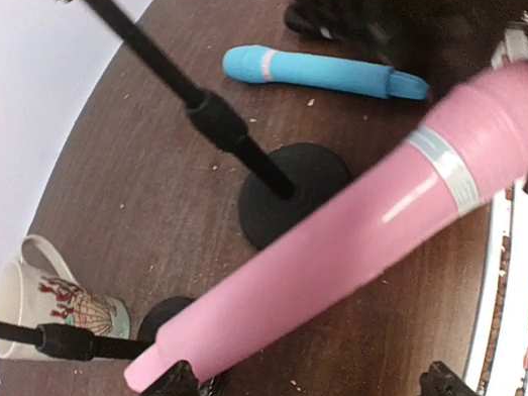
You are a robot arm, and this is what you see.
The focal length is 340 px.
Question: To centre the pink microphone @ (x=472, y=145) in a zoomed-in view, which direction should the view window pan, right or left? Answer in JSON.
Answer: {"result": "right"}

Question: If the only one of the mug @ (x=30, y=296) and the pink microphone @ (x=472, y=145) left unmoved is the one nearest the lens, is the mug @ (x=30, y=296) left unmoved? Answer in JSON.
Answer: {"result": "no"}

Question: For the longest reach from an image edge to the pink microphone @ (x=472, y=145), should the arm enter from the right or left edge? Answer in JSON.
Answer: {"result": "left"}

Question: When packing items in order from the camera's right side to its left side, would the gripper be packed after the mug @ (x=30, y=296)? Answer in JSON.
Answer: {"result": "no"}

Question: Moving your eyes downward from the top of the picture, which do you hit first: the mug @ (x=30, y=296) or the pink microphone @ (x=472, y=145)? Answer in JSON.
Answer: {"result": "the pink microphone"}

